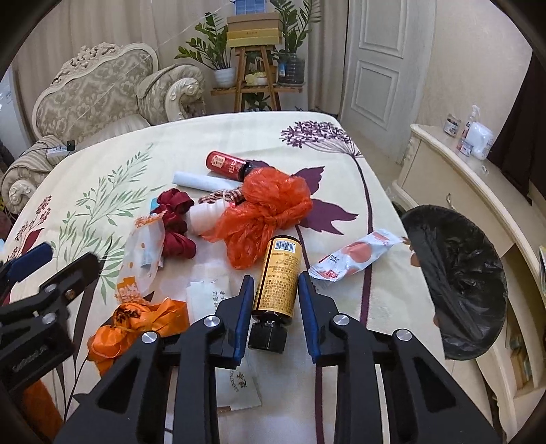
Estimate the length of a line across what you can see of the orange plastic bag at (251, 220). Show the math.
True span ≈ 7.3 cm
Edges: (226, 245), (296, 176)
Span in pixels = √((296 - 226)² + (245 - 176)²) = 98 px
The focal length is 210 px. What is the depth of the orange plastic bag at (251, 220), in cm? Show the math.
Distance = focal length · true span / span in pixels = 210 · 7.3 / 98 = 15.6 cm
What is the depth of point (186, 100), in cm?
88.3
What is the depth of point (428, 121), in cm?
101.3
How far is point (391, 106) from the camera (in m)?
1.255
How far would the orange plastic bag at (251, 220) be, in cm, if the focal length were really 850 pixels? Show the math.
Distance = focal length · true span / span in pixels = 850 · 7.3 / 98 = 63.3 cm
